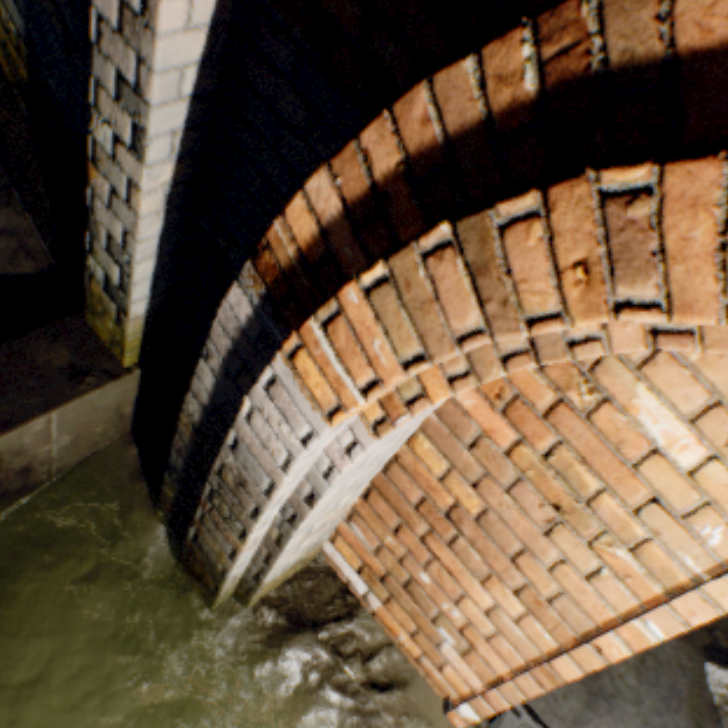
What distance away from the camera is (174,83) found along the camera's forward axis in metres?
1.99

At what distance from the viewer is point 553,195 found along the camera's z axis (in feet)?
3.78

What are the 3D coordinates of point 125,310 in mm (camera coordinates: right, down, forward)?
(-820, -166, 2590)

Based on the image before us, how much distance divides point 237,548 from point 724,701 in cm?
245

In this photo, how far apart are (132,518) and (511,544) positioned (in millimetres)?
1594

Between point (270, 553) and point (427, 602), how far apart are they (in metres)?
0.63

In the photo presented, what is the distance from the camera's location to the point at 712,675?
133 inches

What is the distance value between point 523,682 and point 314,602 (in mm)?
908

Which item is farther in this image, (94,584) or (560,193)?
(94,584)

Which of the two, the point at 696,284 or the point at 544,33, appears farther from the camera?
the point at 544,33

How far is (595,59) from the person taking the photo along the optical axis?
111 centimetres

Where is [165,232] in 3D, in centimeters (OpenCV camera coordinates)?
(-62, -38, 239)

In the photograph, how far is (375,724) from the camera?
106 inches

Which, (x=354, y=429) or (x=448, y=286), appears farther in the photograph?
(x=354, y=429)

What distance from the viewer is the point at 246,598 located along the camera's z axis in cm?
277

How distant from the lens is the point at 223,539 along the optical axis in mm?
2463

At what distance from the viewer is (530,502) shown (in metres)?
2.11

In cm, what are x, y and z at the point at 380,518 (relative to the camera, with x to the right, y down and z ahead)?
(6, 57, 266)

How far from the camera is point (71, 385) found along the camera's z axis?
8.77 feet

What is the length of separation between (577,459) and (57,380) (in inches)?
71.3

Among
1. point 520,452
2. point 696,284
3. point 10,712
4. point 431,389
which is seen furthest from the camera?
point 10,712

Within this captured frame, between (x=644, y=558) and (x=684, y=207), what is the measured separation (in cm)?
116

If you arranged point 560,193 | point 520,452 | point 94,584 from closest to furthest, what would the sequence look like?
1. point 560,193
2. point 520,452
3. point 94,584
